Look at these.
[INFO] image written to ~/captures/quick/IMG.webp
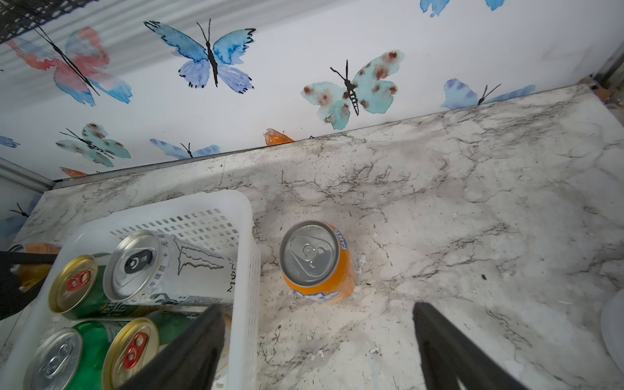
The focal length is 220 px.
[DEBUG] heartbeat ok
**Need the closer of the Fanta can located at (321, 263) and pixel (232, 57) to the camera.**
The Fanta can located at (321, 263)

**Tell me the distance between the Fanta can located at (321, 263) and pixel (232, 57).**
~29.4 cm

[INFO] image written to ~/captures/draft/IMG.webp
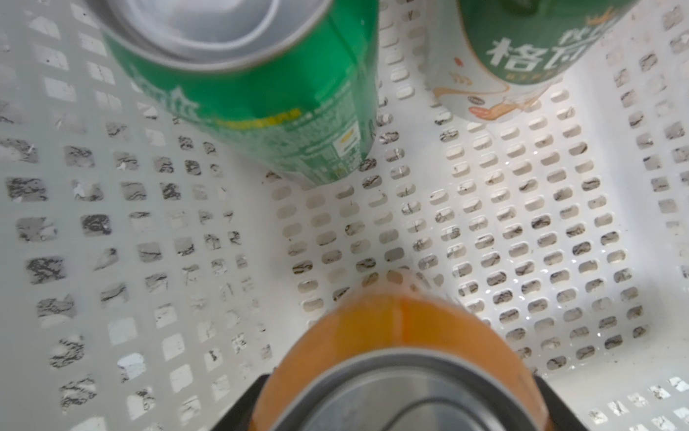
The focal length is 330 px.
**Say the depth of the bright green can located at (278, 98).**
~7.2 cm

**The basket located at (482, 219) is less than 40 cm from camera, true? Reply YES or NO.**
YES

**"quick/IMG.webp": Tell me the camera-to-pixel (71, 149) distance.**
~46.7 cm

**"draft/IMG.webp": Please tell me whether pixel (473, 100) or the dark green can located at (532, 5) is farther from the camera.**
Pixel (473, 100)

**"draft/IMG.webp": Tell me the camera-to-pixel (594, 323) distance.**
~15.6 cm

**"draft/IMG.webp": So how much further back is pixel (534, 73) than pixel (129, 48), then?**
~3.3 cm

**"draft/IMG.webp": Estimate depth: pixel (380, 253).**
~17.5 cm

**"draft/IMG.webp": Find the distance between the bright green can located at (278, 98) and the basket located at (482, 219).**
~13.2 cm

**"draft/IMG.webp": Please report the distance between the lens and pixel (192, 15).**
~6.7 cm

